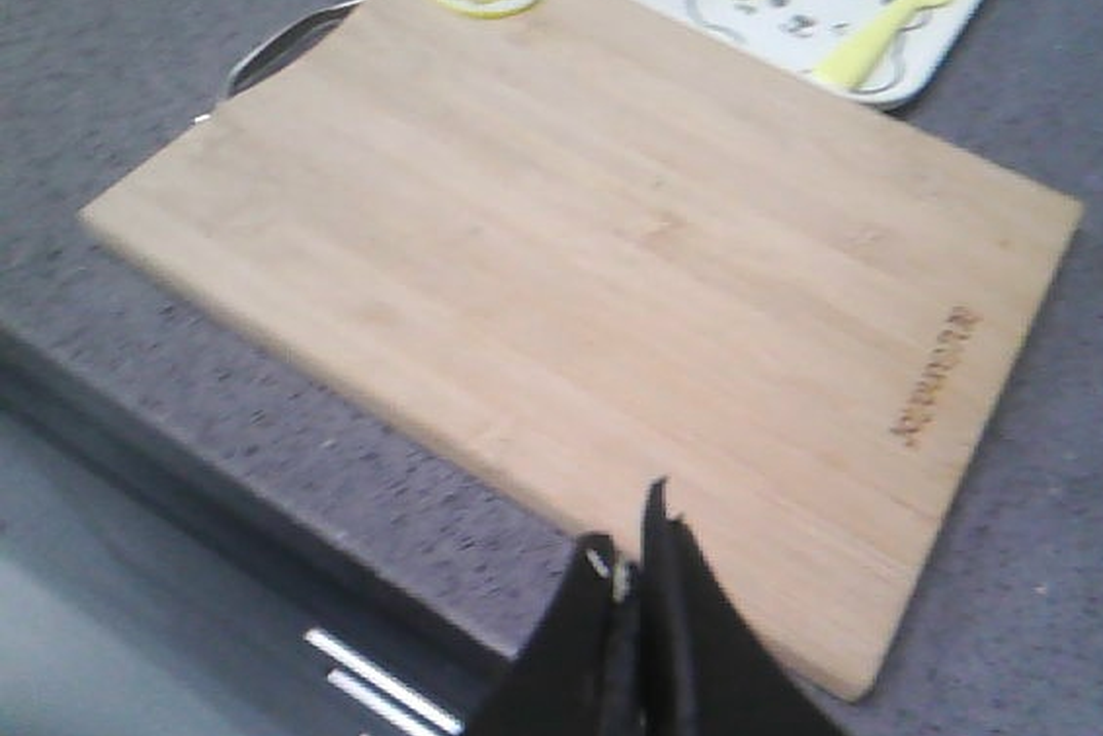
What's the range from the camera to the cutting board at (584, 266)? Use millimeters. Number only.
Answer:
370
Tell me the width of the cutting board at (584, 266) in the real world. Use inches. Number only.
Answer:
12.8
